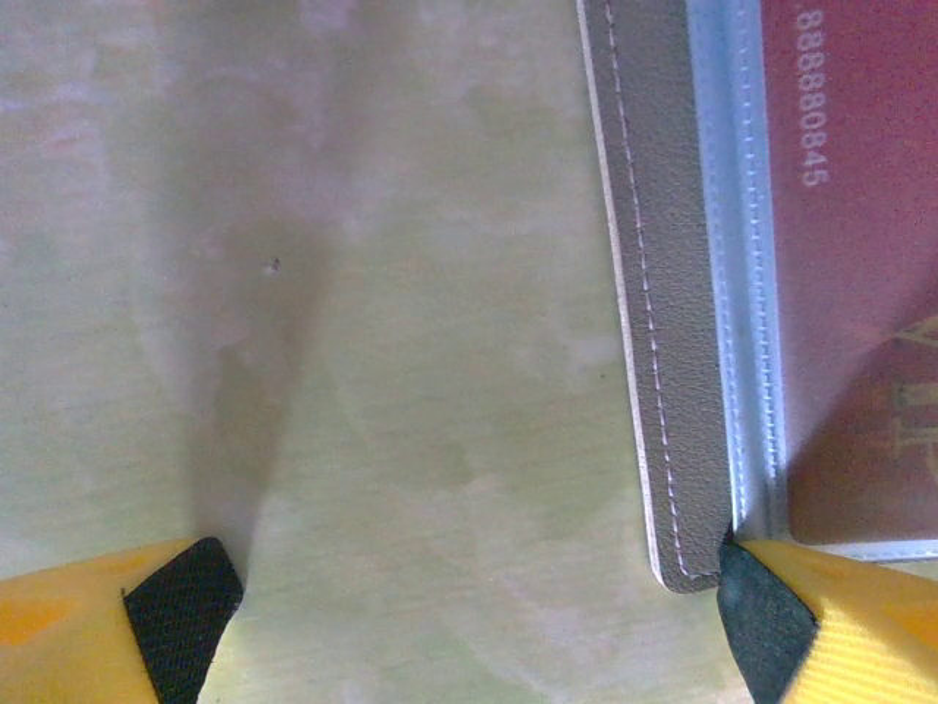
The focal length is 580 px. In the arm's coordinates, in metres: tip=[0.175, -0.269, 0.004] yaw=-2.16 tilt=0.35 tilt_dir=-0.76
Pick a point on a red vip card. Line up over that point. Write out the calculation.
Red vip card: pixel (852, 66)
Going straight down, the gripper lands at: (475, 531)
Error right in the picture ≈ 0.045 m
Error up in the picture ≈ 0.069 m
Picture right, in the arm's axes = (cos(yaw), sin(yaw)) = (cos(-2.16), sin(-2.16)) = (-0.556, -0.831)
Picture up, in the arm's axes = (-sin(yaw), cos(yaw)) = (0.831, -0.556)
Move = error right × picture right + error up × picture up = 0.045 × (-0.556, -0.831) + 0.069 × (0.831, -0.556) = (0.032, -0.076) m
Target = tip + move = (0.175, -0.269) + (0.032, -0.076) = (0.207, -0.345) m
Length of the move = √(0.032² + (-0.076)²) = 0.082 m
Lined up before the move (within 0.02 m)? 0.082 ≥ 0.02, so no
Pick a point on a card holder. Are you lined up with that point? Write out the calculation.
Card holder: pixel (767, 132)
Going straight down, the gripper lands at: (475, 531)
Error right in the picture ≈ 0.037 m
Error up in the picture ≈ 0.061 m
Picture right, in the arm's axes = (cos(yaw), sin(yaw)) = (cos(-2.16), sin(-2.16)) = (-0.556, -0.831)
Picture up, in the arm's axes = (-sin(yaw), cos(yaw)) = (0.831, -0.556)
Move = error right × picture right + error up × picture up = 0.037 × (-0.556, -0.831) + 0.061 × (0.831, -0.556) = (0.030, -0.065) m
Target = tip + move = (0.175, -0.269) + (0.030, -0.065) = (0.205, -0.334) m
Length of the move = √(0.030² + (-0.065)²) = 0.072 m
Lined up (within 0.02 m)? 0.072 ≥ 0.02, so no
